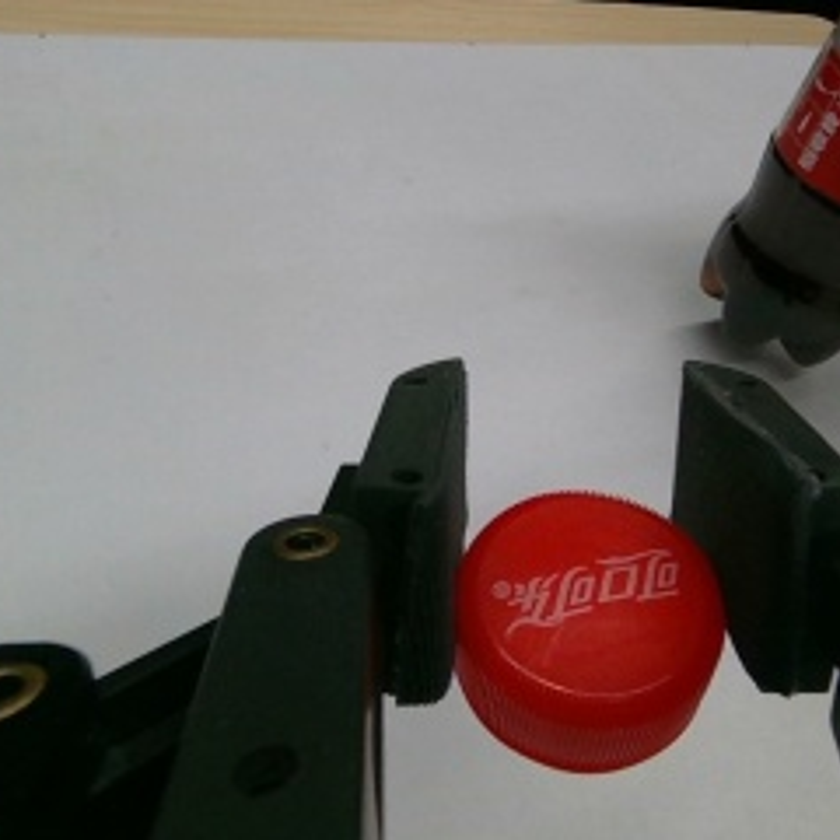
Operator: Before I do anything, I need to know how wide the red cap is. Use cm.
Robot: 3.0 cm
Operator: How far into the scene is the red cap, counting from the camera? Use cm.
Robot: 8.4 cm
